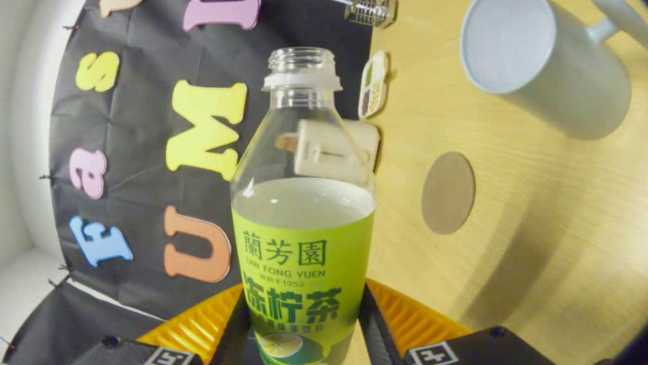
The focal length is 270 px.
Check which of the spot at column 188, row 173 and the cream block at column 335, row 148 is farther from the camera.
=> the spot at column 188, row 173
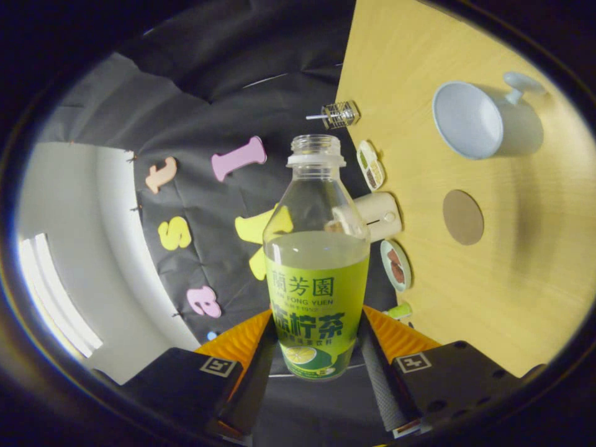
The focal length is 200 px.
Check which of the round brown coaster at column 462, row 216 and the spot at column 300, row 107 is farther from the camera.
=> the spot at column 300, row 107
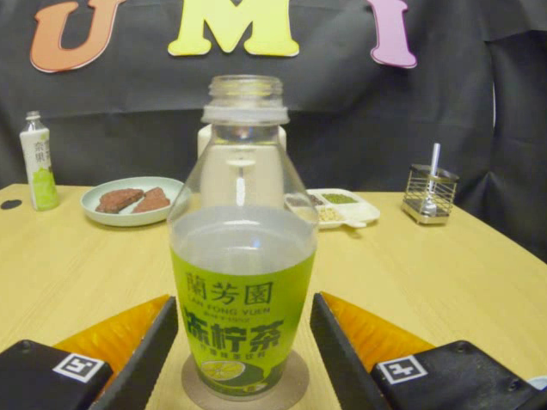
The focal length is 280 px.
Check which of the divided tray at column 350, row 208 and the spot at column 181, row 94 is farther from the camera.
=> the spot at column 181, row 94
